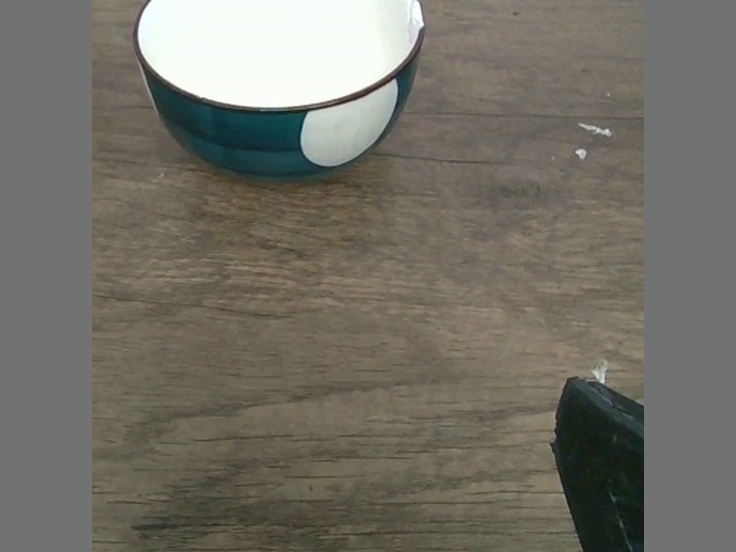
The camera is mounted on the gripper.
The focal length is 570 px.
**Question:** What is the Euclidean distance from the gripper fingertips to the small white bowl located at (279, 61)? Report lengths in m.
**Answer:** 0.207 metres.

